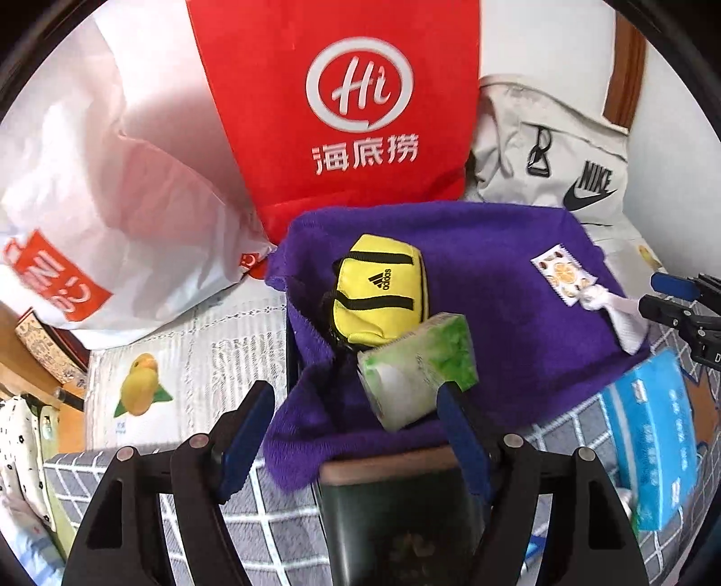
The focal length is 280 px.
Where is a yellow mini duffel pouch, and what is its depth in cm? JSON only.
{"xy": [381, 290], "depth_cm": 20.5}
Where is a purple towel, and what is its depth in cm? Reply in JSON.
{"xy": [544, 354], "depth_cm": 19.5}
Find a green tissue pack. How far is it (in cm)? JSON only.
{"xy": [404, 373], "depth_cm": 15.3}
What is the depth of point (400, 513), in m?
0.10
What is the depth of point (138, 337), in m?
0.22
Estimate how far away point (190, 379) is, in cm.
20.8
